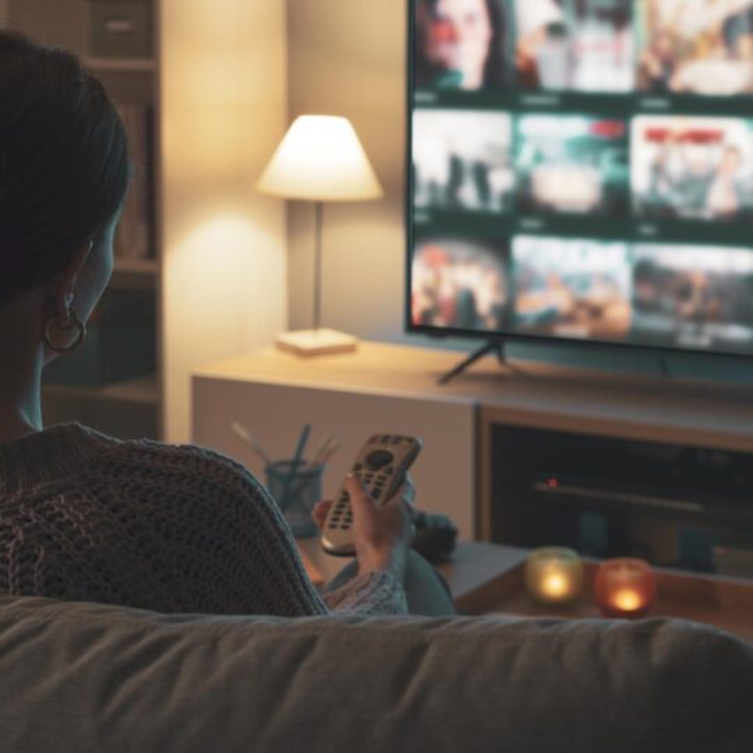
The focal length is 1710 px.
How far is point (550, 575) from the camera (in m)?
2.41
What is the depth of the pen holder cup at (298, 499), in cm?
252.7
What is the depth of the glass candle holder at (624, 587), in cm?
234.2
